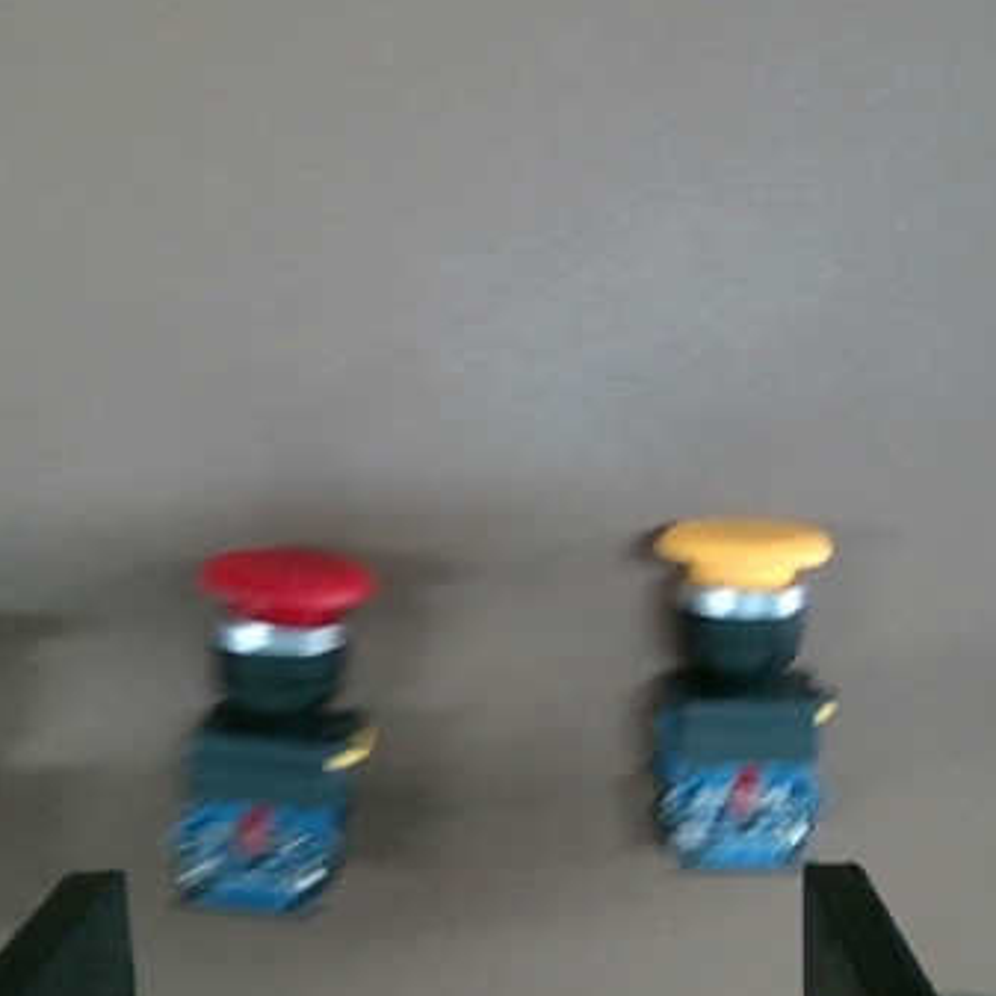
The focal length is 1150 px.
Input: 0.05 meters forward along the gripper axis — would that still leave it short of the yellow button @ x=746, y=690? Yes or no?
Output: Yes
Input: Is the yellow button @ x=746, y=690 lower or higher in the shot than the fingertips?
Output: Higher
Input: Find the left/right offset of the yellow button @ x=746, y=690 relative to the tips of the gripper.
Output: Right by 0.059 meters
